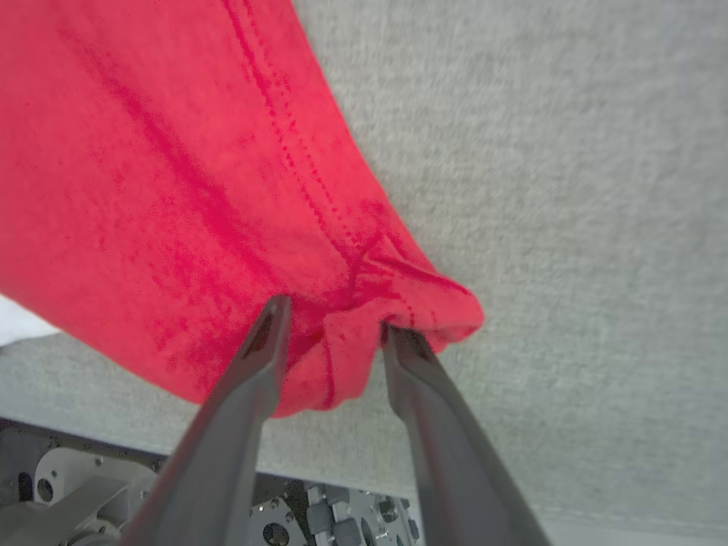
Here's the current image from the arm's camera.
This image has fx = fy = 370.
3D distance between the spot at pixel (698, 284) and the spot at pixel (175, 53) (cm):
14
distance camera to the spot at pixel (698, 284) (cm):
10
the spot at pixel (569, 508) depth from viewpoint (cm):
12
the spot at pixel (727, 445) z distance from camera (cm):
11
